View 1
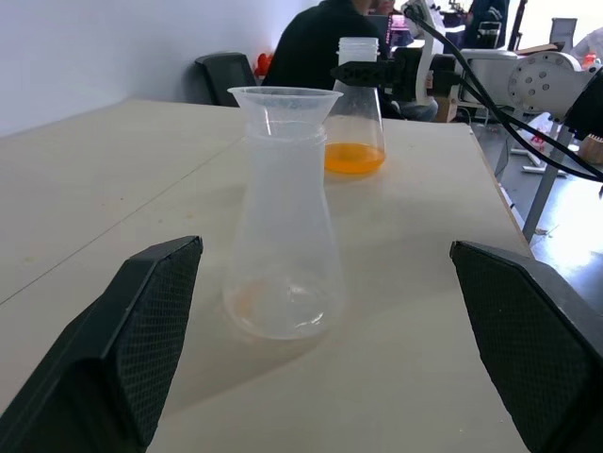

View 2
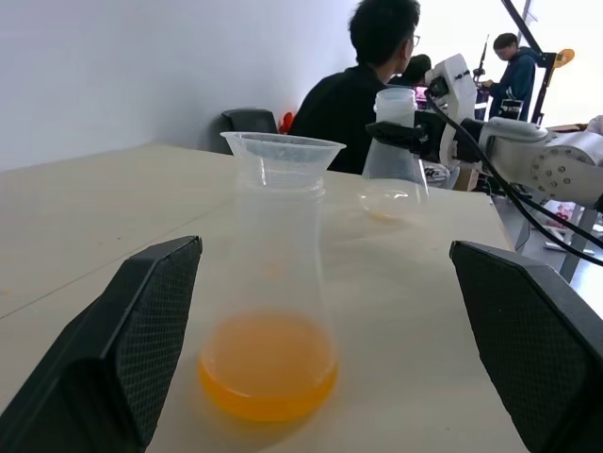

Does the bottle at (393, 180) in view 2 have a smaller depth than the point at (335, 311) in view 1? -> No
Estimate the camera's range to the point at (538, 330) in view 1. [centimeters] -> Roughly 6.6 centimeters
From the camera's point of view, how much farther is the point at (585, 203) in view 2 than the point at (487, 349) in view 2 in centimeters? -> Roughly 25.4 centimeters
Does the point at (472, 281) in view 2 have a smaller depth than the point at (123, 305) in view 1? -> No
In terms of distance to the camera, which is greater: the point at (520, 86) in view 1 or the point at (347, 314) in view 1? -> The point at (520, 86) in view 1
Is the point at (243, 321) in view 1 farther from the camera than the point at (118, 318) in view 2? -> Yes
